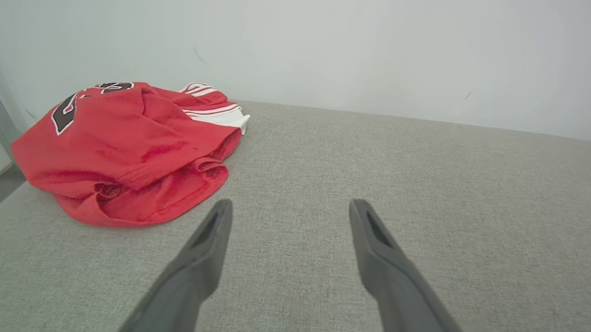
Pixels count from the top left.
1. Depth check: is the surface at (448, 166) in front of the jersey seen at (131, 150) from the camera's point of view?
Nope
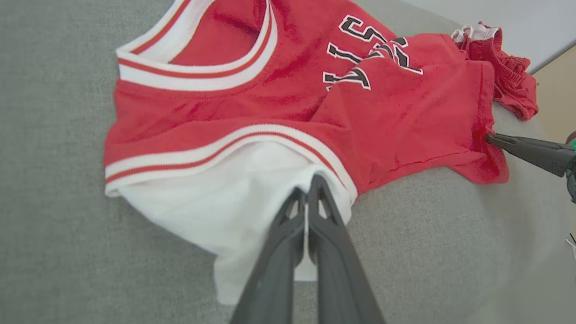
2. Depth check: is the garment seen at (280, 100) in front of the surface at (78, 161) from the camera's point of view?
Nope
